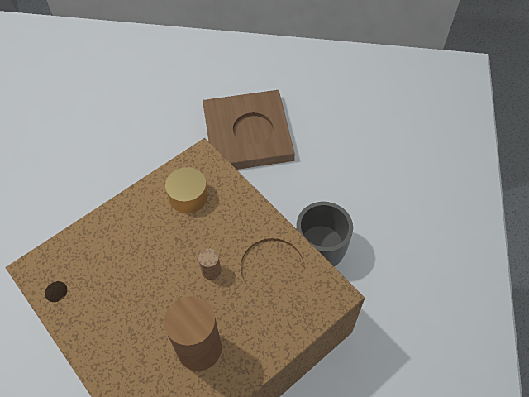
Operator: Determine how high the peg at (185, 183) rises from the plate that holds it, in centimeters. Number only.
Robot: 1.6
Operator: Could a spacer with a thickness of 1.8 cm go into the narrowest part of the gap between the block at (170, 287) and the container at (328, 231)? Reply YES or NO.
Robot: NO
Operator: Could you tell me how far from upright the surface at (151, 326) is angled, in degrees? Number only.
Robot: 90
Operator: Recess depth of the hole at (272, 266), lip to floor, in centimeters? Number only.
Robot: 0.3
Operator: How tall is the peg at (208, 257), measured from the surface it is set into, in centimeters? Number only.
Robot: 1.9
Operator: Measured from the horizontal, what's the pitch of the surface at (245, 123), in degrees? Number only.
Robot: 1
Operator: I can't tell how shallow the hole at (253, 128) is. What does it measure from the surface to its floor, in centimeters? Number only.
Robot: 0.5
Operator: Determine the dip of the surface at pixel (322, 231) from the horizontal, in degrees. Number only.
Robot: 1
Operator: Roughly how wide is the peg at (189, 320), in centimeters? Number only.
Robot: 2.7
